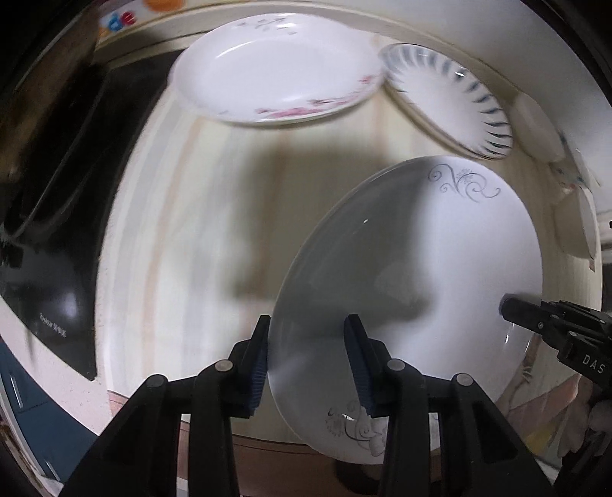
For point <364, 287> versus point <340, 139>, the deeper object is point <340, 139>.
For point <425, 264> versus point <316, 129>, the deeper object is point <316, 129>.
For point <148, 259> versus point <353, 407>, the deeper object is point <148, 259>.
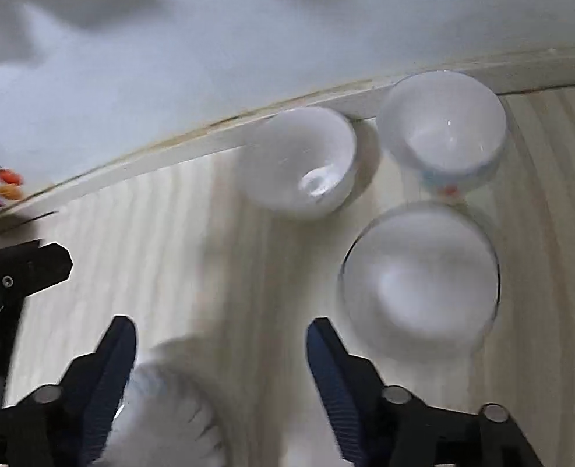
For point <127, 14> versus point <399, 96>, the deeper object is point <399, 96>.
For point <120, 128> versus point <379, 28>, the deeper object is point <120, 128>.
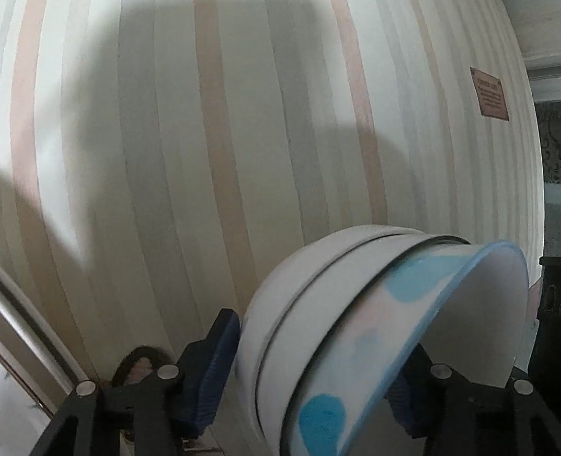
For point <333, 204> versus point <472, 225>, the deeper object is point <472, 225>.
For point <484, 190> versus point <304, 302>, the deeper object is point <484, 190>.
